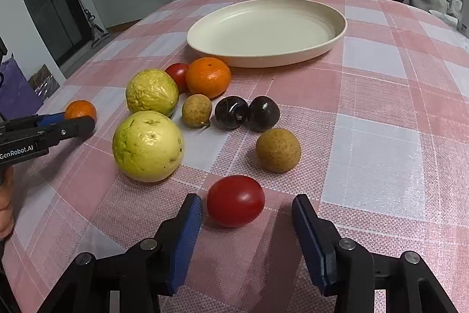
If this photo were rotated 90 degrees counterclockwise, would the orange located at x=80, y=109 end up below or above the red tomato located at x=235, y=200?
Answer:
below
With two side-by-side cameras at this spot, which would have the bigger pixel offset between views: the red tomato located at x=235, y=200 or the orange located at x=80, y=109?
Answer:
the red tomato
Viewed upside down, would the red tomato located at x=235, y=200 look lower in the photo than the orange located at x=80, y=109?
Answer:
no
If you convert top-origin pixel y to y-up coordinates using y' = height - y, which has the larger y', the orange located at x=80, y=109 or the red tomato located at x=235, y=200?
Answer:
the orange
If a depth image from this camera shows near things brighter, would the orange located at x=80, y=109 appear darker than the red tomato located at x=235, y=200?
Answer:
yes
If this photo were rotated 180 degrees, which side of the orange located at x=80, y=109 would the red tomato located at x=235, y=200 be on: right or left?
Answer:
left
